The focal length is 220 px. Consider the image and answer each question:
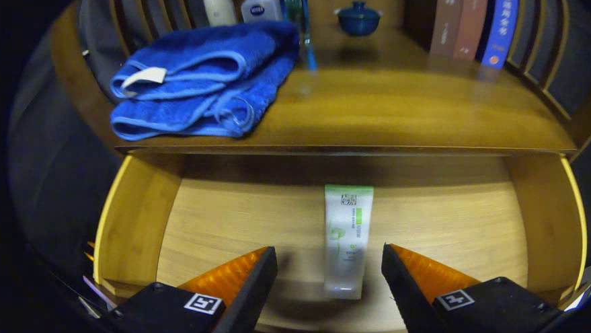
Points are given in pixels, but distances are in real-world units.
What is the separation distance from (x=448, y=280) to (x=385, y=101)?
160 millimetres

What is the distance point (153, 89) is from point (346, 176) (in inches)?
9.40

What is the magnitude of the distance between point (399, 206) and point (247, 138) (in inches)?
7.27

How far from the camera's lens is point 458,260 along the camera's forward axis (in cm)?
17.6

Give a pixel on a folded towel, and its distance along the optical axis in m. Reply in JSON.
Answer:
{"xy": [207, 78], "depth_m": 0.153}

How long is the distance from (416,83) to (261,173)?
8.72 inches

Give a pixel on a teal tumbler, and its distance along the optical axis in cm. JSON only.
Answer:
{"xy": [294, 0], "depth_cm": 21.3}

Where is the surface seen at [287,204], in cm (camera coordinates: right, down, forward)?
(-1.0, 5.2, 25.6)

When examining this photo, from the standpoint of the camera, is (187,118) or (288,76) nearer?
(187,118)

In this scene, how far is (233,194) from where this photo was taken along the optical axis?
27.7 cm

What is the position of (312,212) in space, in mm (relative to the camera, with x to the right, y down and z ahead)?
(19, 60, 245)

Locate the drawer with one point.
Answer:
(138, 227)

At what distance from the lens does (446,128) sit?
5.44 inches

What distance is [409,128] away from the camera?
145mm

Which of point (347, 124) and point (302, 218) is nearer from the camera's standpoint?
point (347, 124)

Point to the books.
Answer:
(476,3)

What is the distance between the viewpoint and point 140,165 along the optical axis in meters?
0.227

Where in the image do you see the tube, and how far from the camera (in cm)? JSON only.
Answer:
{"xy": [347, 239], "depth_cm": 21.6}

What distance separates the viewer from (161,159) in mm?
266

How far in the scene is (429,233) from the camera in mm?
203

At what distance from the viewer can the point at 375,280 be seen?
0.621ft

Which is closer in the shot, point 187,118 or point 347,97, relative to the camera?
point 187,118

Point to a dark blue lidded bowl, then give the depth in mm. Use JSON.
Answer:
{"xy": [359, 19], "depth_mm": 235}
